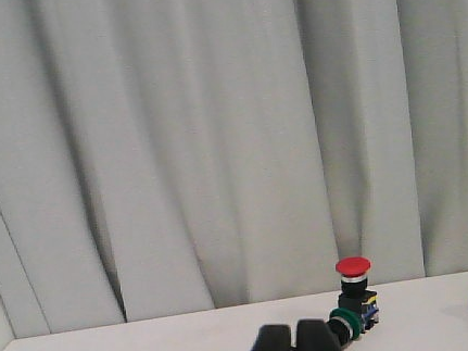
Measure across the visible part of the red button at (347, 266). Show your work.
Real span ≈ 3.5 cm
Edges: (336, 266), (369, 266)
Span in pixels = 369 - 336 = 33 px
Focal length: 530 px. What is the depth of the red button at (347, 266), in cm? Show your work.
Depth = focal length · real span / span in pixels = 530 · 3.5 / 33 = 56.2 cm
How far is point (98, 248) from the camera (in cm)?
64.9
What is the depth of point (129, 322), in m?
0.677
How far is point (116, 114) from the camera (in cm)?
57.8
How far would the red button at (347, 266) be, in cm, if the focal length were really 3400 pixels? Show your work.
Depth = focal length · real span / span in pixels = 3400 · 3.5 / 33 = 360.6 cm
